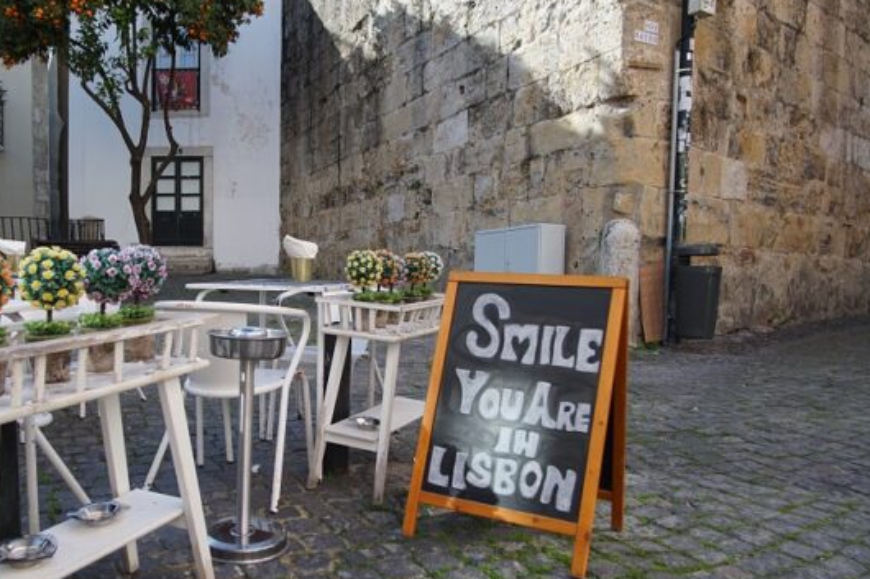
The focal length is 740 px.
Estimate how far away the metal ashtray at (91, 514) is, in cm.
216.6
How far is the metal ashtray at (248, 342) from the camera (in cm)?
256.8
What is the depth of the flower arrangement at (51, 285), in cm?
199.4
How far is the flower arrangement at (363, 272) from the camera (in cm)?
327.3
